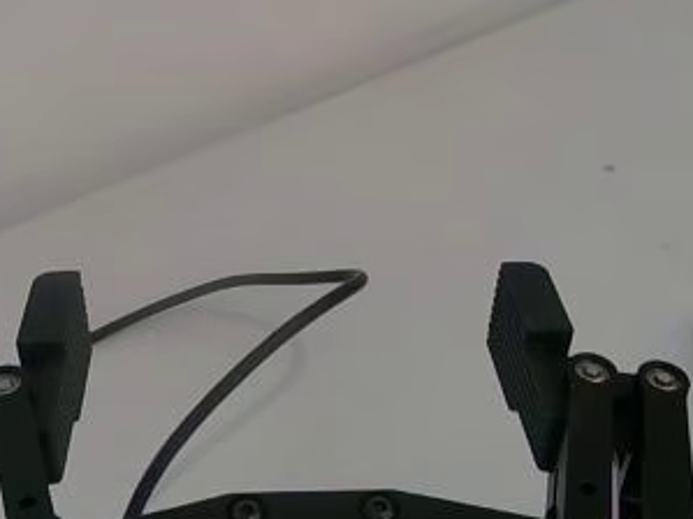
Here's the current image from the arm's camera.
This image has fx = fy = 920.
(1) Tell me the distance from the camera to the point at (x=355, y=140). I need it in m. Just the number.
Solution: 0.513
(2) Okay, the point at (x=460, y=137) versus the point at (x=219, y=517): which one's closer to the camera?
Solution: point at (x=219, y=517)
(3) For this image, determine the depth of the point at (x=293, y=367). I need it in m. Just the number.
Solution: 0.380
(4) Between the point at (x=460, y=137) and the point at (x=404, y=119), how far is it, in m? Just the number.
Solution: 0.037
